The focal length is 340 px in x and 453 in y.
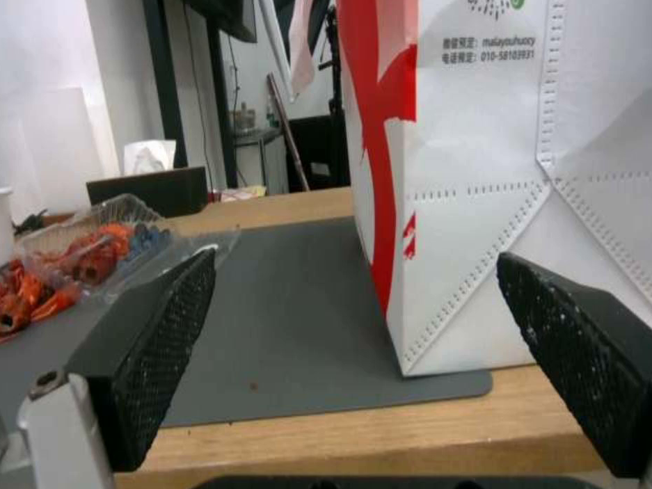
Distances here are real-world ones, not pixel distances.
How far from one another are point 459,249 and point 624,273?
11.2 centimetres

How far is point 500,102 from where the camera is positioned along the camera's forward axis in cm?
20.3

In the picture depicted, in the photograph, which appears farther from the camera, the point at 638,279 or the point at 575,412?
the point at 638,279

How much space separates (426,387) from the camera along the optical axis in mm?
238

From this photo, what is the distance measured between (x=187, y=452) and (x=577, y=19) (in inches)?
12.35

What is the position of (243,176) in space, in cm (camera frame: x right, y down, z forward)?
(-48.1, -29.9, 197.5)

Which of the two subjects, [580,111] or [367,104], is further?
[367,104]

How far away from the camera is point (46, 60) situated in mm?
788

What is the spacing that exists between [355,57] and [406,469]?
23.6 centimetres

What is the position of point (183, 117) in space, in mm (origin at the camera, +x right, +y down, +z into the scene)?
(-460, -307, 1090)

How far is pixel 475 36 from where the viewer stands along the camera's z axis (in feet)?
0.64

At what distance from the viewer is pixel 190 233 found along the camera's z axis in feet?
2.15

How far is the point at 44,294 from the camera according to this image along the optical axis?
0.42m

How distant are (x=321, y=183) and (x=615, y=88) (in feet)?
8.71

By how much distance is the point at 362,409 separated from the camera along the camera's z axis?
231 mm

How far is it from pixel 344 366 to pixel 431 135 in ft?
0.49

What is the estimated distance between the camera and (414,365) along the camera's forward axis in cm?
24.2

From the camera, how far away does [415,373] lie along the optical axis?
0.800 feet

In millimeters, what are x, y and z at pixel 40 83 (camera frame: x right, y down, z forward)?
(-681, -287, 801)

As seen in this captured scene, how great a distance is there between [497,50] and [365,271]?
25.1 centimetres

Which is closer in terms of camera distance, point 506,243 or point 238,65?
point 506,243

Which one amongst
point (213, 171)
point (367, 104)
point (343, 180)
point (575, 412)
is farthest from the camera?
point (343, 180)

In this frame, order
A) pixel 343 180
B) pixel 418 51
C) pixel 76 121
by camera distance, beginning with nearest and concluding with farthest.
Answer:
pixel 418 51 → pixel 76 121 → pixel 343 180
